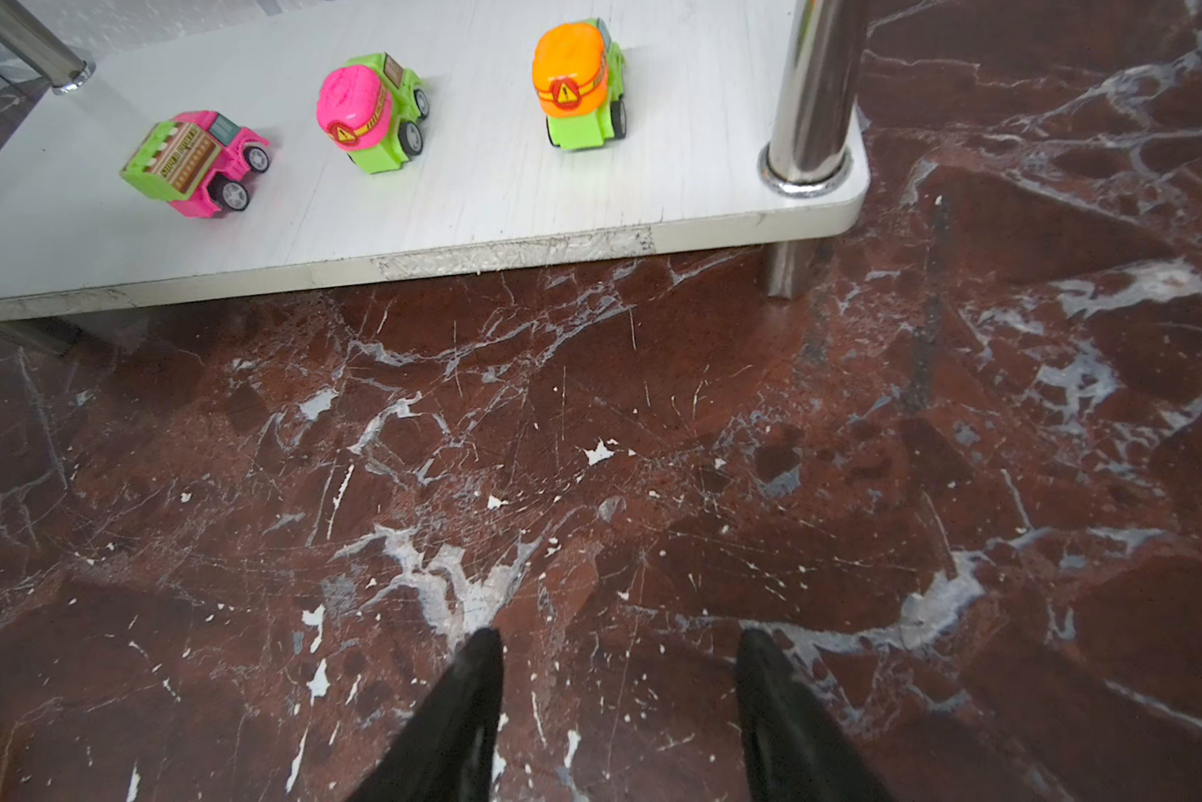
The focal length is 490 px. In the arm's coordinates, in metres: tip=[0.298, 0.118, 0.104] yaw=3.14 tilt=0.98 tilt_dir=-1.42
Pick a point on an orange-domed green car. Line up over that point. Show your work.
Orange-domed green car: pixel (579, 84)
Spot straight below the gripper: (668, 653)
Error right in the image ≈ -0.007 m
Error up in the image ≈ 0.162 m
Image right, in the arm's axes = (cos(yaw), sin(yaw)) = (cos(3.14), sin(3.14)) = (-1.000, 0.002)
Image up, in the arm's axes = (-sin(yaw), cos(yaw)) = (-0.002, -1.000)
Move = error right * image right + error up * image up = -0.007 * (-1.000, 0.002) + 0.162 * (-0.002, -1.000) = (0.007, -0.162) m
Target = tip + move = (0.298, 0.118) + (0.007, -0.162) = (0.305, -0.044) m
Length of the move = sqrt(0.007^2 + (-0.162)^2) = 0.162 m
Already lined up (within 0.02 m)? 0.162 >= 0.02, so no
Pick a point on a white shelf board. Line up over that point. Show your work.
White shelf board: pixel (500, 185)
Spot straight below the gripper: (668, 653)
Error right in the image ≈ -0.050 m
Error up in the image ≈ 0.160 m
Image right, in the arm's axes = (cos(yaw), sin(yaw)) = (cos(3.14), sin(3.14)) = (-1.000, 0.002)
Image up, in the arm's axes = (-sin(yaw), cos(yaw)) = (-0.002, -1.000)
Move = error right * image right + error up * image up = -0.050 * (-1.000, 0.002) + 0.160 * (-0.002, -1.000) = (0.050, -0.160) m
Target = tip + move = (0.298, 0.118) + (0.050, -0.160) = (0.348, -0.042) m
Length of the move = sqrt(0.050^2 + (-0.160)^2) = 0.168 m
Already lined up (within 0.02 m)? 0.168 >= 0.02, so no
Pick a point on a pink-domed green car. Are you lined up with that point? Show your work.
Pink-domed green car: pixel (370, 109)
Spot straight below the gripper: (668, 653)
Error right in the image ≈ -0.094 m
Error up in the image ≈ 0.180 m
Image right, in the arm's axes = (cos(yaw), sin(yaw)) = (cos(3.14), sin(3.14)) = (-1.000, 0.002)
Image up, in the arm's axes = (-sin(yaw), cos(yaw)) = (-0.002, -1.000)
Move = error right * image right + error up * image up = -0.094 * (-1.000, 0.002) + 0.180 * (-0.002, -1.000) = (0.094, -0.180) m
Target = tip + move = (0.298, 0.118) + (0.094, -0.180) = (0.392, -0.062) m
Length of the move = sqrt(0.094^2 + (-0.180)^2) = 0.203 m
Lined up (within 0.02 m)? 0.203 >= 0.02, so no
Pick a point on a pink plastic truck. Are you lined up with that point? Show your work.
Pink plastic truck: pixel (194, 162)
Spot straight below the gripper: (668, 653)
Error right in the image ≈ -0.184 m
Error up in the image ≈ 0.180 m
Image right, in the arm's axes = (cos(yaw), sin(yaw)) = (cos(3.14), sin(3.14)) = (-1.000, 0.002)
Image up, in the arm's axes = (-sin(yaw), cos(yaw)) = (-0.002, -1.000)
Move = error right * image right + error up * image up = -0.184 * (-1.000, 0.002) + 0.180 * (-0.002, -1.000) = (0.184, -0.180) m
Target = tip + move = (0.298, 0.118) + (0.184, -0.180) = (0.482, -0.062) m
Length of the move = sqrt(0.184^2 + (-0.180)^2) = 0.257 m
Lined up (within 0.02 m)? 0.257 >= 0.02, so no
